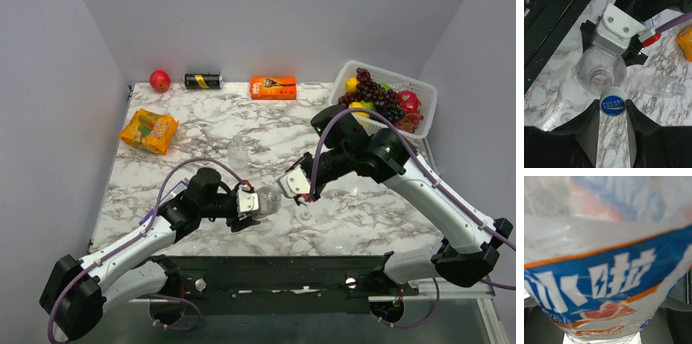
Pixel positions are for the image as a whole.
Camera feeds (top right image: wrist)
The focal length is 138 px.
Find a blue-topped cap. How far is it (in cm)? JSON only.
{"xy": [613, 101], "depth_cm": 13.6}
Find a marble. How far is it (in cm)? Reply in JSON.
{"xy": [665, 110], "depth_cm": 59.7}
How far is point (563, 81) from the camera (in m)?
0.395
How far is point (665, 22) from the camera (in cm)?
56.1
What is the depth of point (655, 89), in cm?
36.9
